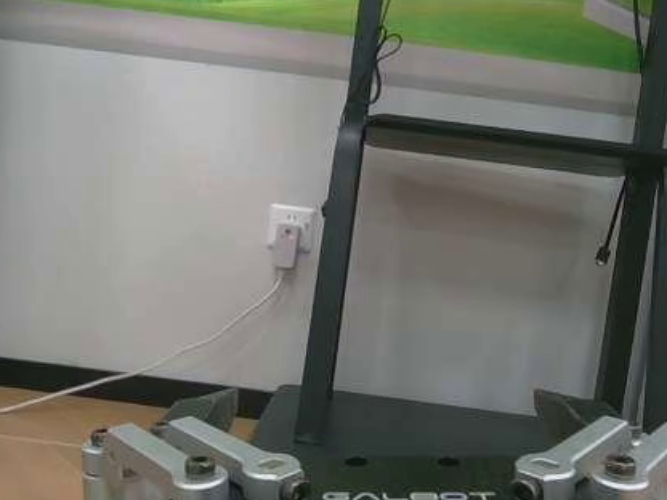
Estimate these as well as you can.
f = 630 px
What's the distance to the surface at 20,218 from the camera position?

I'd estimate 127 centimetres.

what depth is the surface at 488,16 at

About 121 centimetres.

camera to the surface at 80,172 longer than camera to the surface at 369,119?

yes

At what distance from the camera does the surface at 270,372 appear?

That's 127 centimetres.

Camera distance of the surface at 106,270?

Approximately 127 centimetres.

